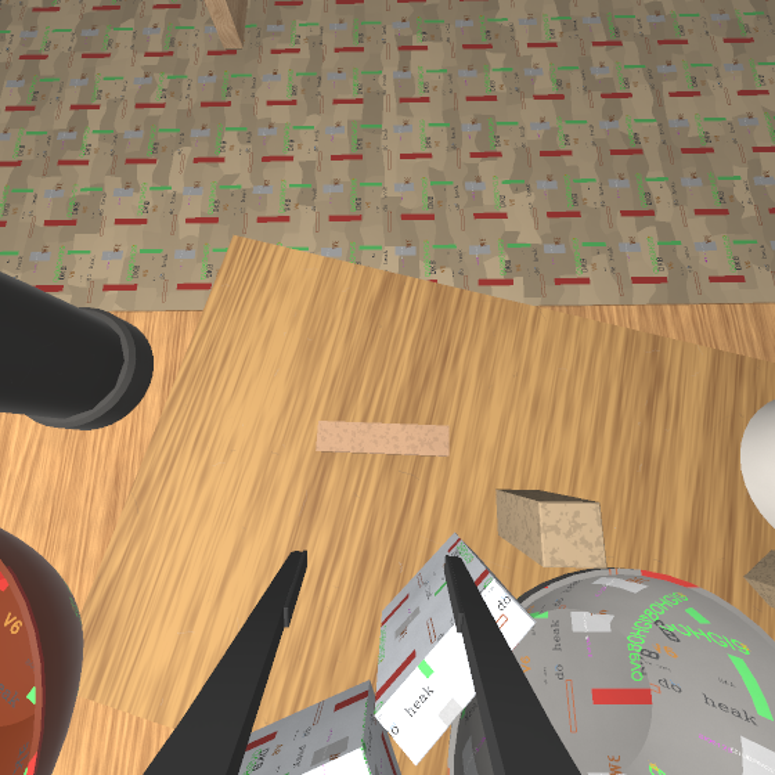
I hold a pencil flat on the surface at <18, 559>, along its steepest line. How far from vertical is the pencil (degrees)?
19
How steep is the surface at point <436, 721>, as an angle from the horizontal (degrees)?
0
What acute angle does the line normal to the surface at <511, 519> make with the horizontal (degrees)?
0
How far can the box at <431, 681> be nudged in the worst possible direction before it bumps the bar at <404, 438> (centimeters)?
5.1
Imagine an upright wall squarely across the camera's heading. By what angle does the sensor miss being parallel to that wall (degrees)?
78
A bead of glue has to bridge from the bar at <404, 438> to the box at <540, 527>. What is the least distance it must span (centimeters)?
4.2
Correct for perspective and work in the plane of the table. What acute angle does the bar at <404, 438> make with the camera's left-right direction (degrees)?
2
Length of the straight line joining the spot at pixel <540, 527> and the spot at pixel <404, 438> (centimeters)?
9.4
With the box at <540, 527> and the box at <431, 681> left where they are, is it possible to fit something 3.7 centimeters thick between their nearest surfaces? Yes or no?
No.
